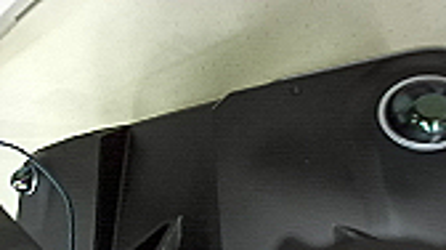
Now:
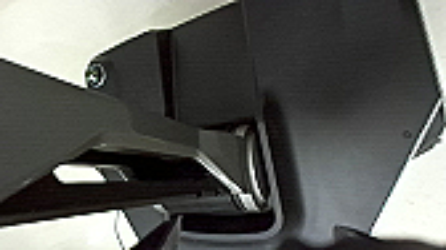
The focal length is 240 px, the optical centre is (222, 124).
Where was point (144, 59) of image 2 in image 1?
[83, 169]
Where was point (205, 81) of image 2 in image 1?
[159, 214]
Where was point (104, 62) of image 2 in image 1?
[41, 162]
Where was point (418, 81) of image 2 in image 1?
out of view
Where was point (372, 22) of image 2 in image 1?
out of view
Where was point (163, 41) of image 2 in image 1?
[111, 145]
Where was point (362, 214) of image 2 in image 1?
out of view
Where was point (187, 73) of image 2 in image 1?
[138, 193]
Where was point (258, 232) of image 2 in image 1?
out of view
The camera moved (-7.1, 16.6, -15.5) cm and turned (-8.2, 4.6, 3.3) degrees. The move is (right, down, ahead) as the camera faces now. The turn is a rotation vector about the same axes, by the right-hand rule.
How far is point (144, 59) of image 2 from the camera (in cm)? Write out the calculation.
In image 1: (83, 169)
Lens distortion: small
Without the rotation = (83, 169) rotated by (8.2, -4.6, -3.3) degrees = (61, 144)
Shift in y = 144 - 59 = 85 px
Pixels from centre = 144 - 124 = 20 px
Depth = (focal length * move down - pixels from centre * move ahead) / shift = (240 * 16.6 - 20 * (-15.5)) / 85 = (3984 - (-310)) / 85 = 4294 / 85 = 50.5 cm
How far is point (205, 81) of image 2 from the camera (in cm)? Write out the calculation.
In image 1: (159, 214)
Lens distortion: small
Without the rotation = (159, 214) rotated by (8.2, -4.6, -3.3) degrees = (145, 182)
Shift in y = 182 - 81 = 101 px
Pixels from centre = 182 - 124 = 58 px
Depth = (focal length * move down - pixels from centre * move ahead) / shift = (240 * 16.6 - 58 * (-15.5)) / 101 = (3984 - (-899)) / 101 = 4883 / 101 = 48.3 cm
